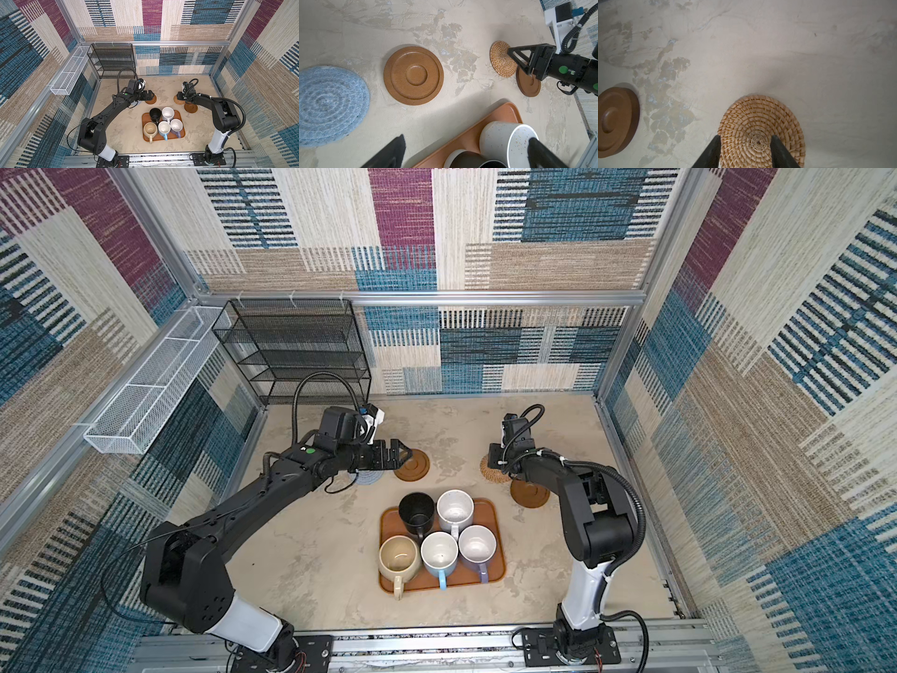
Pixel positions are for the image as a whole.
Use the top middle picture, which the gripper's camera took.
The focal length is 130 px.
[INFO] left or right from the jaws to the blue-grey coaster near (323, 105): left
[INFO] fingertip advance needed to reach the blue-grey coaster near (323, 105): 84 millimetres
